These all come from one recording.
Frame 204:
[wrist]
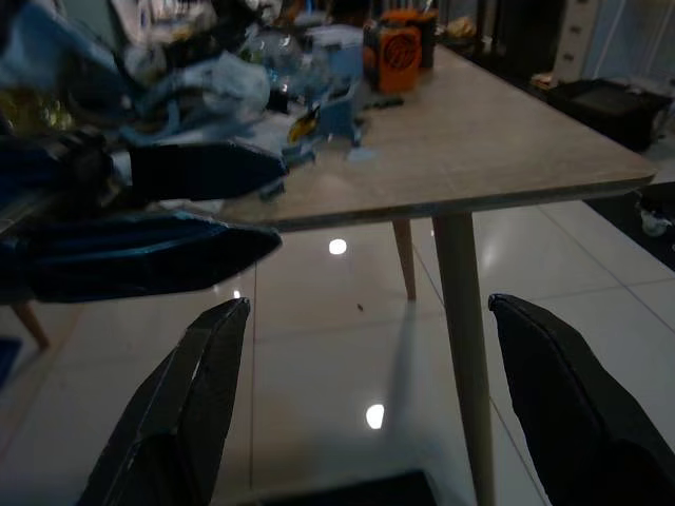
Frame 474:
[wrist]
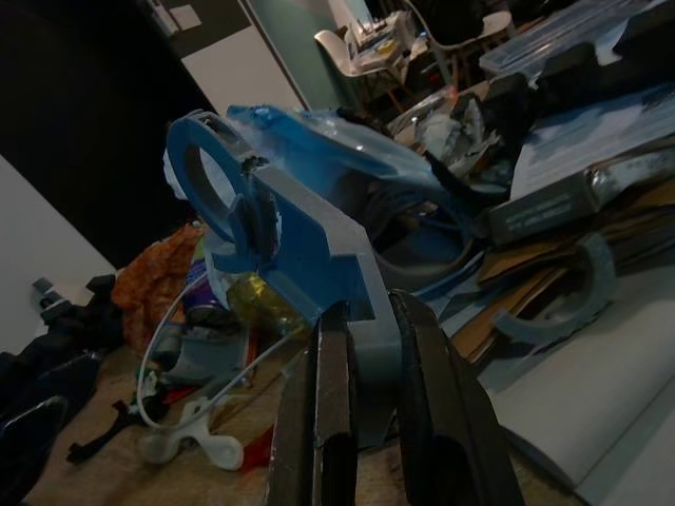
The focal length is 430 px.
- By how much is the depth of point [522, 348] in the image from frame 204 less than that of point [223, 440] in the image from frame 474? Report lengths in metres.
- 0.183 meters
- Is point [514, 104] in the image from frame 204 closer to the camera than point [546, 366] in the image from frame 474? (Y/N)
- N
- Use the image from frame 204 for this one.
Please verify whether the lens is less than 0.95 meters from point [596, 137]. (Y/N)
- Y
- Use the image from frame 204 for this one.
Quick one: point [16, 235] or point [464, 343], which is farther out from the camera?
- Point [464, 343]
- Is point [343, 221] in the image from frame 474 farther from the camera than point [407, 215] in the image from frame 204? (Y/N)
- N
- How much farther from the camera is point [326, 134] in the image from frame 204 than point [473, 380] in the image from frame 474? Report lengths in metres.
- 0.381 meters
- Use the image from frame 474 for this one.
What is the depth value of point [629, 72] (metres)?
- 0.229 meters
